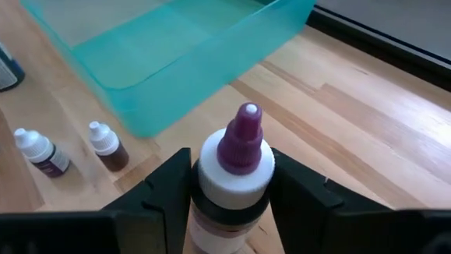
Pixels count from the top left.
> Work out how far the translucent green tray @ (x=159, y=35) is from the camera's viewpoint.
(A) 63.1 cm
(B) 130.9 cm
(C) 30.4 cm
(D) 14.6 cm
(C)
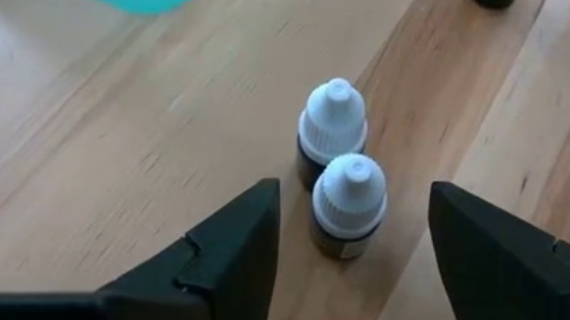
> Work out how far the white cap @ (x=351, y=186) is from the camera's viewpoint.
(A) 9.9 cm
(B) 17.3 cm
(A)
